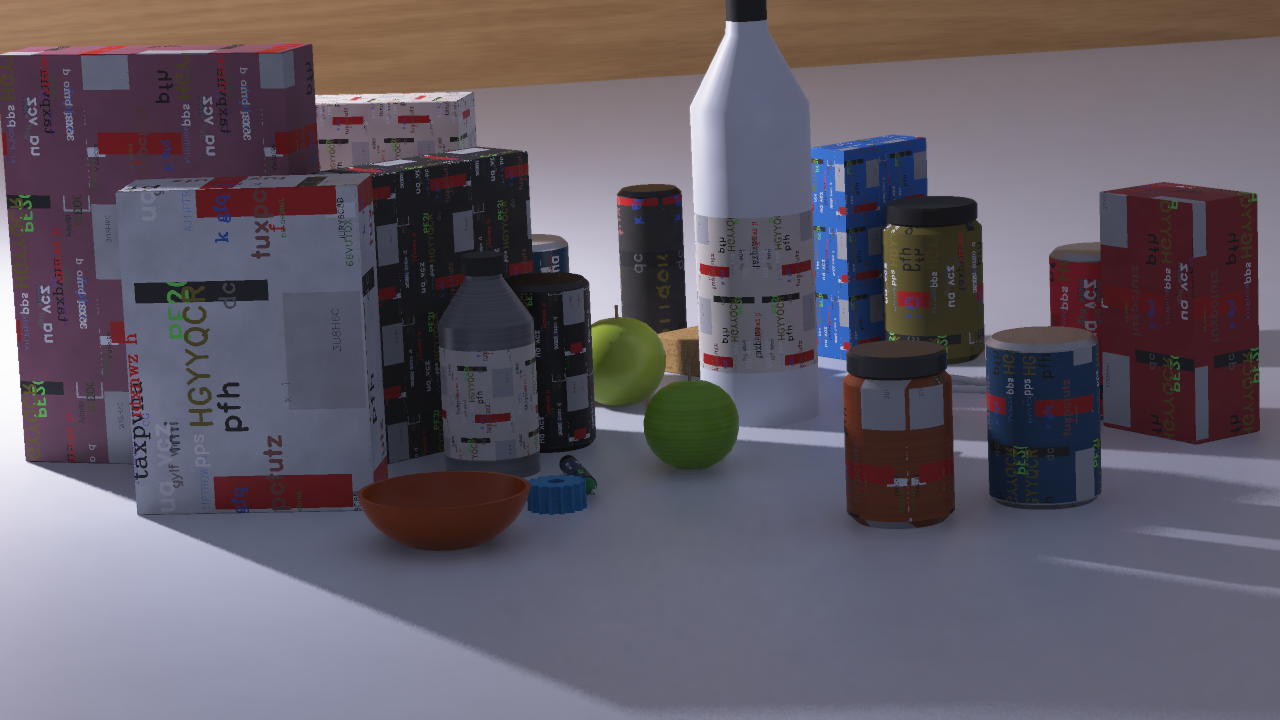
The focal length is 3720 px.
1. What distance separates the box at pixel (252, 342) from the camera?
Its depth is about 2.50 m.
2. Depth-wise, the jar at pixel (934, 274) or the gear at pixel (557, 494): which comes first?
The closer one is the gear.
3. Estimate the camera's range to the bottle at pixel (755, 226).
Depth: 2.71 m.
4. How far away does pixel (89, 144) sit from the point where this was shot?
About 2.65 m from the camera.
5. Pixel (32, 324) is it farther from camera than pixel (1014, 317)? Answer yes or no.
No.
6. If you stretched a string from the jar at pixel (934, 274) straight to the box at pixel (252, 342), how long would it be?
Estimated: 0.65 m.
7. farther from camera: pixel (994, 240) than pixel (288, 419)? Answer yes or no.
Yes.
